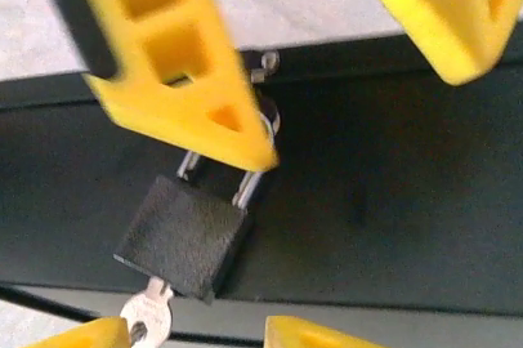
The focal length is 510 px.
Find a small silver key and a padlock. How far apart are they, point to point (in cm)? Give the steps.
Small silver key: at (148, 317), depth ≈ 14.0 cm
Padlock: at (186, 233), depth ≈ 14.5 cm
Difference across the image ≈ 2.5 cm
Depth difference = 14.5 - 14.0 = 0.5 cm
Straight-line distance = sqrt(difference across the image^2 + depth difference^2) = sqrt(2.5^2 + 0.5^2) = 2.5 cm
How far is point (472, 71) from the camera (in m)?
0.109
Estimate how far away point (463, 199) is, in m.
0.132
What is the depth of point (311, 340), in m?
0.080
